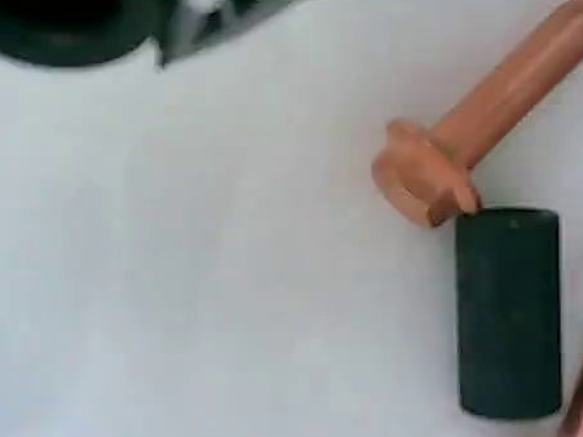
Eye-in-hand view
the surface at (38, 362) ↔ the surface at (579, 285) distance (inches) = 8
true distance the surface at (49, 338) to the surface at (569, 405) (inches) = 8
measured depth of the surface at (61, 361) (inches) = 9
